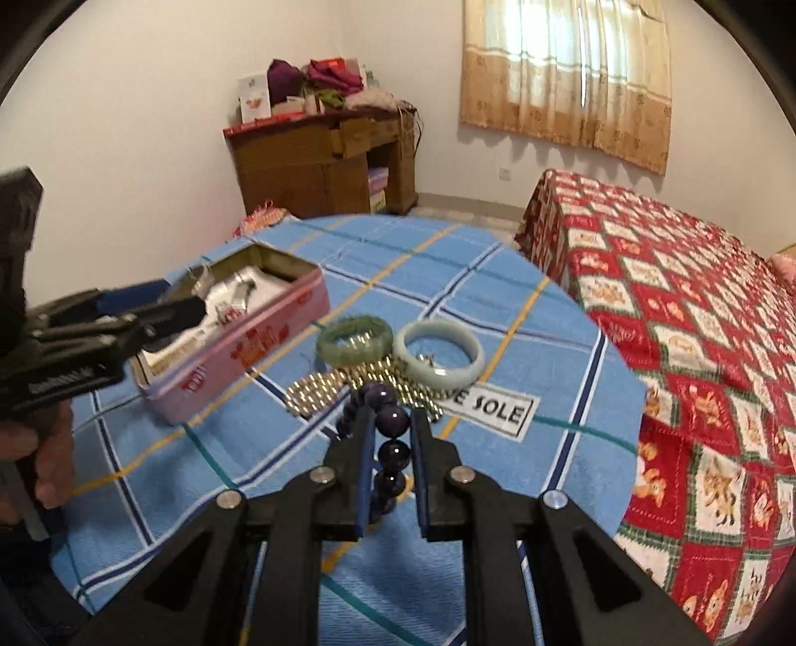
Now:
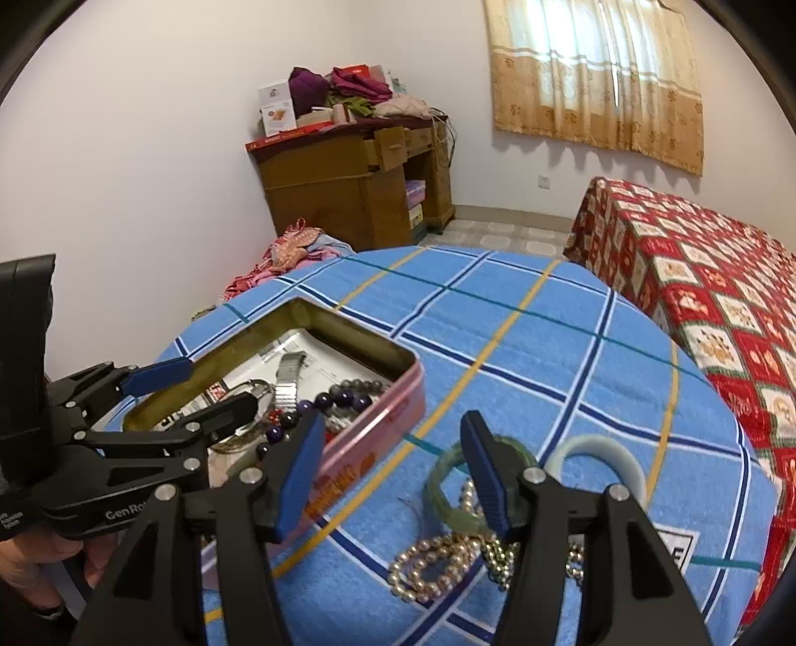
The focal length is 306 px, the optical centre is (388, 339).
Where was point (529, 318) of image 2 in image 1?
[418, 257]
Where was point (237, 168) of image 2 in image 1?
[214, 152]
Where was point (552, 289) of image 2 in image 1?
[445, 240]
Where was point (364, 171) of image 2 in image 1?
[329, 158]
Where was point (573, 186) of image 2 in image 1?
[530, 178]
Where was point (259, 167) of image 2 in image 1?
[235, 152]
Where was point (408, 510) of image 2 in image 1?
[305, 361]
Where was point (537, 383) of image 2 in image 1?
[409, 294]
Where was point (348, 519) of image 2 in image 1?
[268, 368]
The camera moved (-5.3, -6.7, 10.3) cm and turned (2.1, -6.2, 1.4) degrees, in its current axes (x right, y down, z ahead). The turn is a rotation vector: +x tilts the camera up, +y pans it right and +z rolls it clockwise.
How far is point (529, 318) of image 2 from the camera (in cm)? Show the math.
In image 1: (418, 257)
Lens distortion: too large to triangulate
Depth ≈ 25.2 cm
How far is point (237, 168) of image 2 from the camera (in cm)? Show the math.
In image 1: (214, 152)
Lens distortion: too large to triangulate
Depth ≈ 106.9 cm
